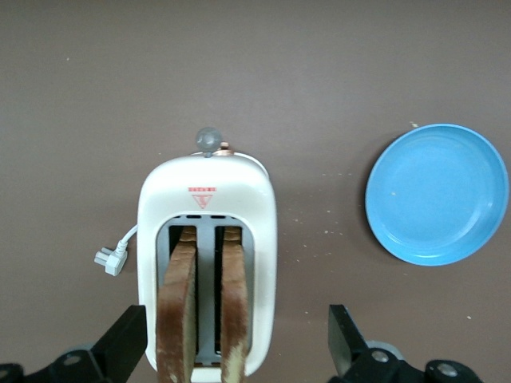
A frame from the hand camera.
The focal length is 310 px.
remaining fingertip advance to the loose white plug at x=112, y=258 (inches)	9.6
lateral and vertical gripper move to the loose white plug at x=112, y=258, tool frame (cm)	left: 18.6 and down: 4.5
